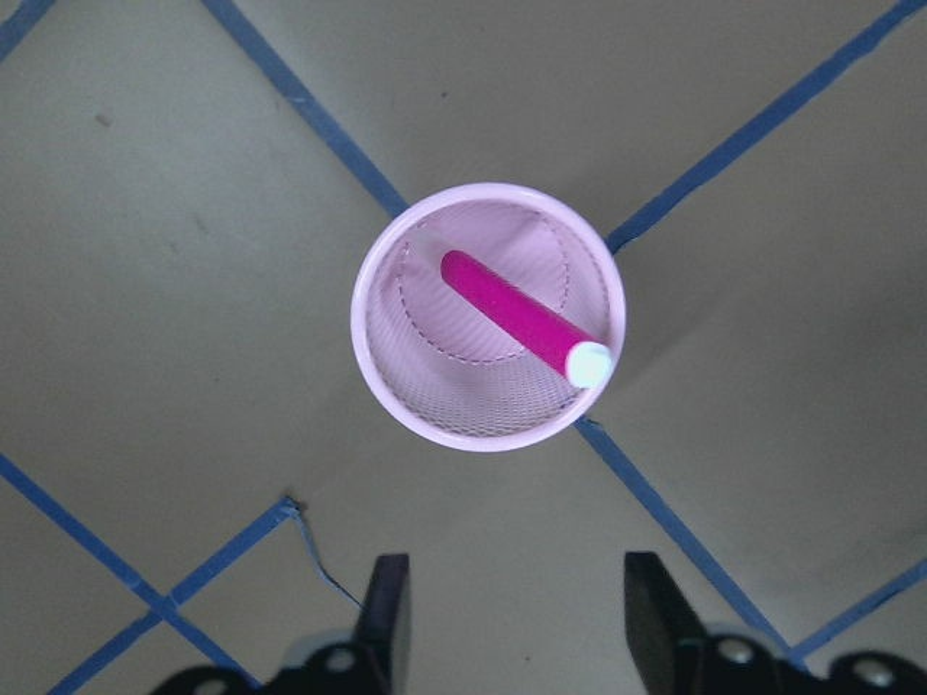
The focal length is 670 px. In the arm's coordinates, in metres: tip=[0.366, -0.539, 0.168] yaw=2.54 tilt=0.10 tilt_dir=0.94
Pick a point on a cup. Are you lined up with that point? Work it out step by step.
Cup: at (436, 413)
Where the gripper would land: (492, 391)
Offset right in the image ≈ -0.022 m
Offset up in the image ≈ 0.016 m, after correcting for the viewing angle (in raw pixels, the point is below the landing spot)
Image right, in the arm's axes = (cos(yaw), sin(yaw)) = (cos(2.54), sin(2.54)) = (-0.824, 0.566)
Image up, in the arm's axes = (-sin(yaw), cos(yaw)) = (-0.566, -0.824)
Move = offset right × image right + offset up × image up = -0.022 × (-0.824, 0.566) + 0.016 × (-0.566, -0.824) = (0.009, -0.026) m
Target = tip + move = (0.366, -0.539) + (0.009, -0.026) = (0.375, -0.565) m
Length of the move = √(0.009² + (-0.026)²) = 0.028 m
Lined up (within 0.02 m)? 0.028 ≥ 0.02, so no
